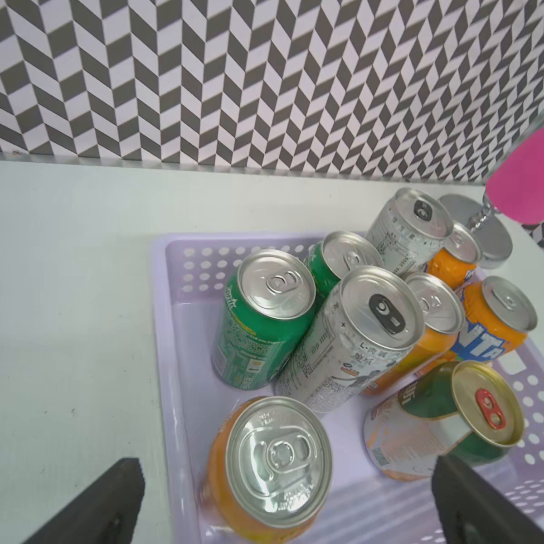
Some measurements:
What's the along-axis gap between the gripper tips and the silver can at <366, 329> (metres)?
0.087 m
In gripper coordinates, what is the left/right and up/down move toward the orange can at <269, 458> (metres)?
0.003 m left, 0.049 m down
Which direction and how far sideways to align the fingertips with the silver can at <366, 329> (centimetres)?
5.3 cm right
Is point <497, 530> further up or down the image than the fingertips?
down
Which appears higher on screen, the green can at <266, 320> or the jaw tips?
the green can at <266, 320>
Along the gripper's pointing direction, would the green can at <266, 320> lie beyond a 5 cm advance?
yes
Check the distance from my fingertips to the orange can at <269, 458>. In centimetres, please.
6.2 cm
